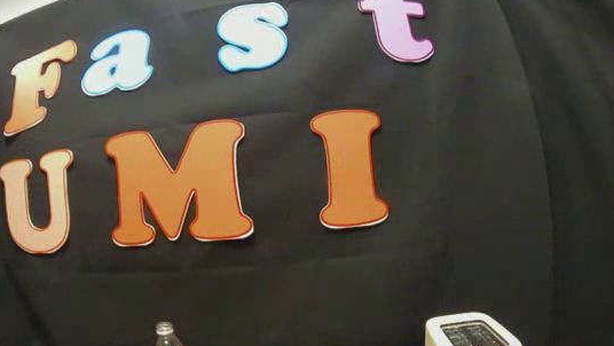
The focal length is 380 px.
(1) Let me check the distance from the surface at column 230, row 2 to the surface at column 237, row 215. I need it in inches.
Solution: 26
(2) From the surface at column 369, row 75, how far is the surface at column 112, row 206? I need it in inches.
Solution: 28
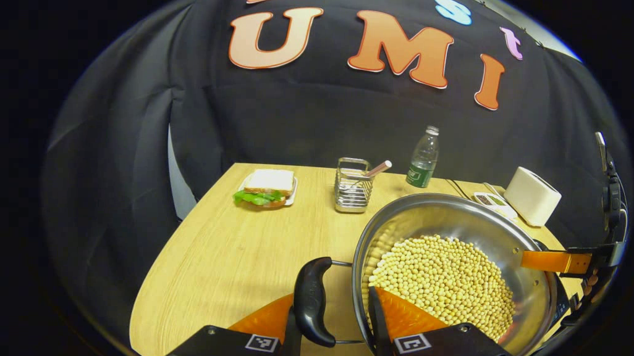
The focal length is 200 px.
(3) Let me check the distance from the surface at column 335, row 102 to the surface at column 375, row 229. I need it in inches.
Solution: 23
(4) From the surface at column 371, row 78, how far is the surface at column 217, row 281? I need it in inches.
Solution: 29
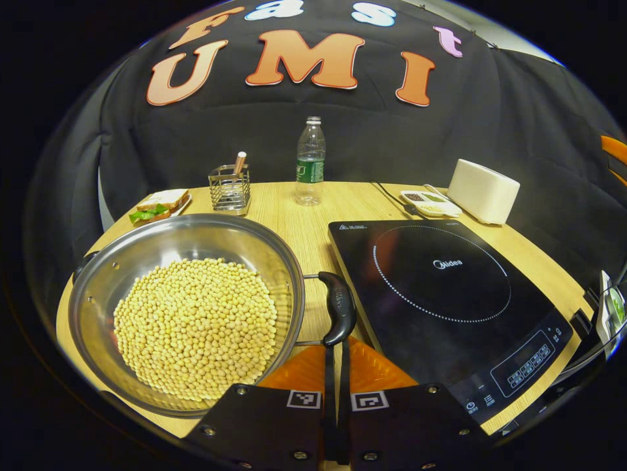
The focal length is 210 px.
(5) Let me check the distance from the surface at column 168, row 318 to the surface at column 373, row 98. I need it in inches.
Solution: 33
(6) From the surface at column 436, row 144, how far is the surface at column 272, row 382? I need it in inches.
Solution: 38
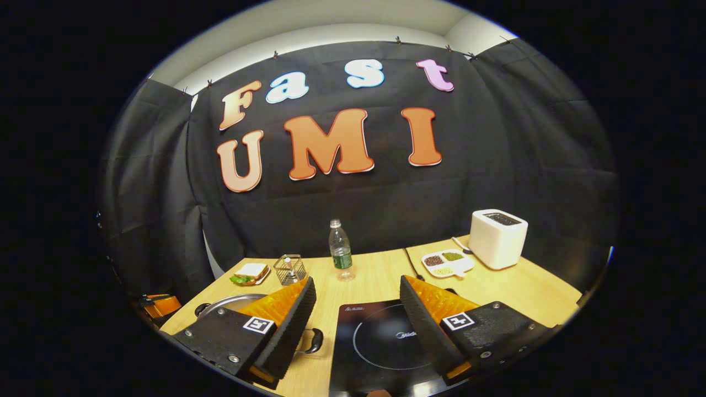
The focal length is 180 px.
(7) Let me check the distance from the surface at column 392, row 71 to the surface at column 327, row 247. I need it in inches.
Solution: 39
(8) From the surface at column 426, row 91, how far is the surface at column 365, row 132? I need it in inches.
Solution: 16
